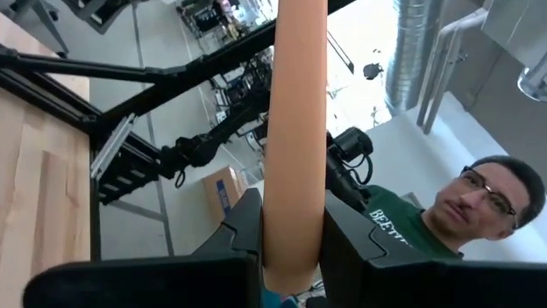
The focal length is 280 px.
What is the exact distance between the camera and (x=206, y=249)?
2.44 inches

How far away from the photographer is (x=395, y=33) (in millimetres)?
3535

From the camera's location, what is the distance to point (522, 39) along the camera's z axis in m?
1.797

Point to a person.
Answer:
(466, 206)

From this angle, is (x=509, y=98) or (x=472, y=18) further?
(x=509, y=98)

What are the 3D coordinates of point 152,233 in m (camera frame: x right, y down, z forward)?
(-0.914, 0.605, 2.142)

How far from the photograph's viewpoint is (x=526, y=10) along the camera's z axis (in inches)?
67.05

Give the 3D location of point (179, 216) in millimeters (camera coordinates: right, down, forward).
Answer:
(-865, 572, 2602)

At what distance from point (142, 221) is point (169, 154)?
1.498 metres

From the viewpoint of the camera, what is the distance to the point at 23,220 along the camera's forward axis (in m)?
0.408

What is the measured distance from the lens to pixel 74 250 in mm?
460

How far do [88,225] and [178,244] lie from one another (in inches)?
80.20

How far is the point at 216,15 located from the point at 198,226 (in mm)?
3758

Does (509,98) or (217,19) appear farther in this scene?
(217,19)

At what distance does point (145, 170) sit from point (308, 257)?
780 mm

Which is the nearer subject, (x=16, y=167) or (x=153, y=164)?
(x=16, y=167)

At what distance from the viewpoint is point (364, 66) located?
181.68 inches

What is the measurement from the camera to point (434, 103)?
351.4 centimetres
